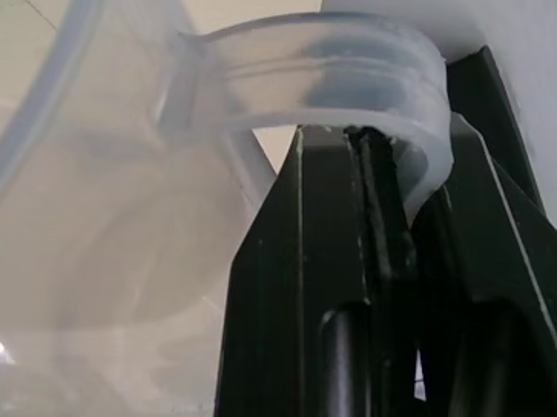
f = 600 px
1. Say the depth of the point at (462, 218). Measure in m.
Depth: 0.063m.
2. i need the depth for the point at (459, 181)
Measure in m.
The depth is 0.066m.
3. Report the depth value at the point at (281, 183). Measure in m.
Somewhere near 0.067m.
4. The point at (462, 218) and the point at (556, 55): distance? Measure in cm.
approx 82.0cm
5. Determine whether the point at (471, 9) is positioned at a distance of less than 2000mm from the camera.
yes
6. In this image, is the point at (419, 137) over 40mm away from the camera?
yes
